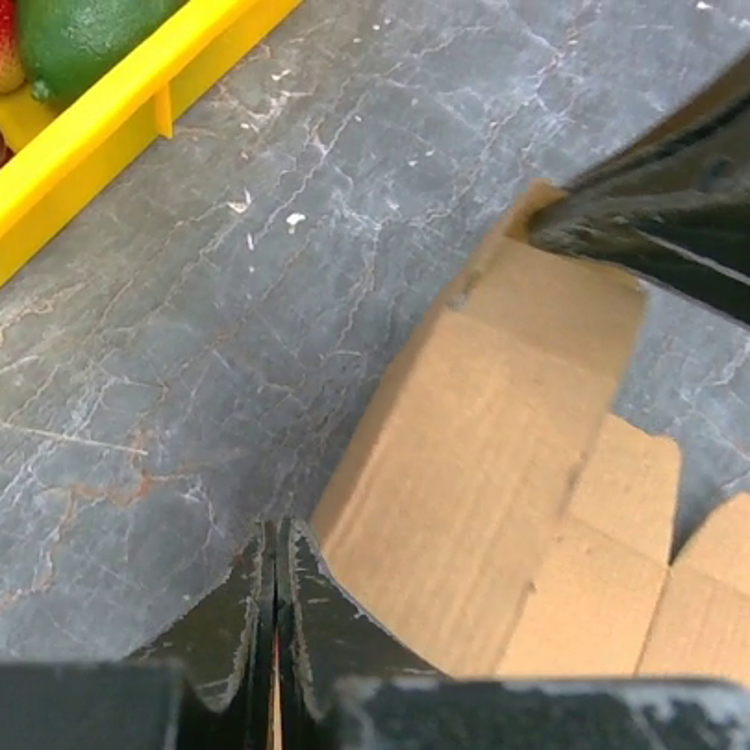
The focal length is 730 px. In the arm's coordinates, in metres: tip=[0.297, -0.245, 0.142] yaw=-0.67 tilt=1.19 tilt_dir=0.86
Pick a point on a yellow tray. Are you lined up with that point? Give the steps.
Yellow tray: at (73, 152)
Spot straight below the gripper: (244, 605)
Offset right in the picture ≈ -0.063 m
Offset up in the picture ≈ 0.143 m
Picture right, in the arm's axes = (cos(yaw), sin(yaw)) = (cos(-0.67), sin(-0.67)) = (0.784, -0.621)
Picture up, in the arm's axes = (-sin(yaw), cos(yaw)) = (0.621, 0.784)
Move = offset right × picture right + offset up × picture up = -0.063 × (0.784, -0.621) + 0.143 × (0.621, 0.784) = (0.039, 0.151) m
Goal = tip + move = (0.297, -0.245) + (0.039, 0.151) = (0.336, -0.094) m
Length of the move = √(0.039² + 0.151²) = 0.156 m
Lined up (within 0.02 m)? 0.156 ≥ 0.02, so no
